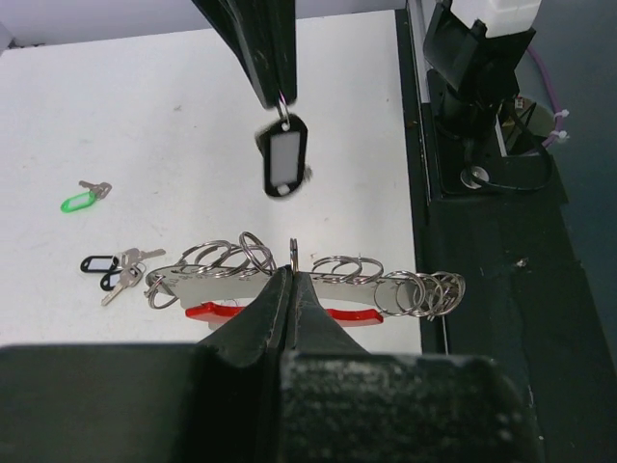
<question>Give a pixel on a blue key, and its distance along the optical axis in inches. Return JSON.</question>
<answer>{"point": null, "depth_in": null}</answer>
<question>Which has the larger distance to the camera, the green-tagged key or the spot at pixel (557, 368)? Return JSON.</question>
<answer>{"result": "green-tagged key"}</answer>
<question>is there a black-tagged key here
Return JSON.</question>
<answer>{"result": true}</answer>
